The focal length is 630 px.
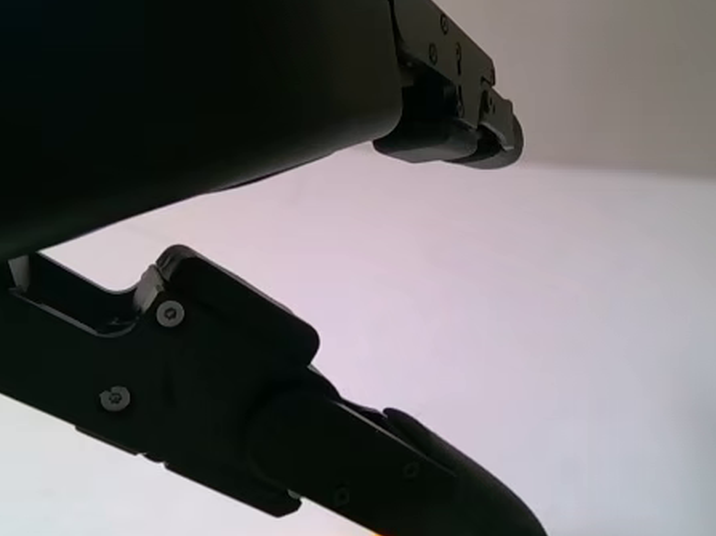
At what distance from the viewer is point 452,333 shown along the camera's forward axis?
1.227ft

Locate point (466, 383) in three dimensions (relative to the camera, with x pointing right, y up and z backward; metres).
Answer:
(0.060, -0.064, -0.351)

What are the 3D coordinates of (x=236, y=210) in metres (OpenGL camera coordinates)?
(-0.079, 0.038, -0.407)

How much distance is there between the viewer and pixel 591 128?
49.6 cm

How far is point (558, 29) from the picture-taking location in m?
0.489

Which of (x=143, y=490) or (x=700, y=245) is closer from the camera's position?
(x=143, y=490)

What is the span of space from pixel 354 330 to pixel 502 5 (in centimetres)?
28.7

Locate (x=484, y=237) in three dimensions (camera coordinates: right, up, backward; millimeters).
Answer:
(86, 21, -429)

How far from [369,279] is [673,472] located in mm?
199

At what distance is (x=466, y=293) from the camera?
397 millimetres

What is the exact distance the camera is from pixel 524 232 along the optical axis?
0.437 meters

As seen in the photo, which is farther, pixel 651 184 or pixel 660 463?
pixel 651 184

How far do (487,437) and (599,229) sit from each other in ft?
0.646

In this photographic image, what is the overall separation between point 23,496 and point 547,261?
0.332 metres

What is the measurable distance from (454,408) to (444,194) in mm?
167

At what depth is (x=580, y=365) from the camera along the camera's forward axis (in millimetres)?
382

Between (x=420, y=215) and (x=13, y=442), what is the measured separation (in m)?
0.275

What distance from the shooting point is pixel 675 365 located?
0.395 m

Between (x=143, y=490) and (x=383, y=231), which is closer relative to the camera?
(x=143, y=490)

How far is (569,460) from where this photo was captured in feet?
1.088

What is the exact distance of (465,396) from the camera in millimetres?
345
